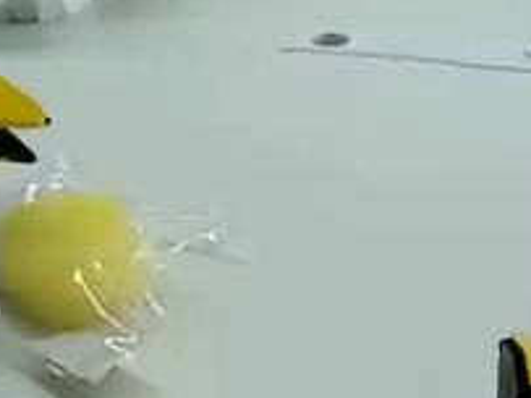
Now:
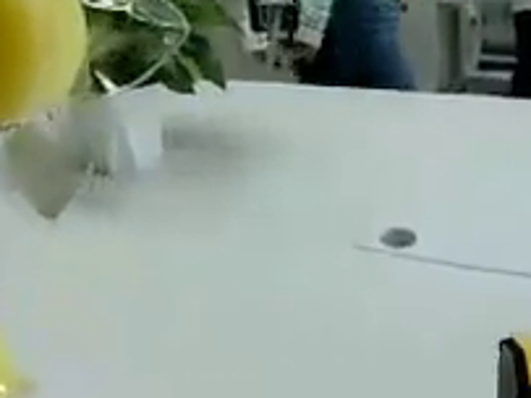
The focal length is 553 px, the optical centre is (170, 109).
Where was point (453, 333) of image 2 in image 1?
[395, 108]
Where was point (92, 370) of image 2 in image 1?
[35, 167]
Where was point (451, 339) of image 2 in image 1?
[393, 111]
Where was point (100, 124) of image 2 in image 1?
out of view
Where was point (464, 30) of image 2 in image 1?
out of view
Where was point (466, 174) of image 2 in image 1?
out of view
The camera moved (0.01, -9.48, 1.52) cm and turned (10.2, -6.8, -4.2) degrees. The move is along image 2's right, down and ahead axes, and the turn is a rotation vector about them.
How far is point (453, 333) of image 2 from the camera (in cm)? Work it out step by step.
Match in image 1: (395, 108)
Lens distortion: too large to triangulate
Depth ≈ 37.9 cm
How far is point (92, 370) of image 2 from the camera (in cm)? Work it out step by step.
Match in image 1: (35, 167)
Lens distortion: too large to triangulate
Depth ≈ 40.6 cm
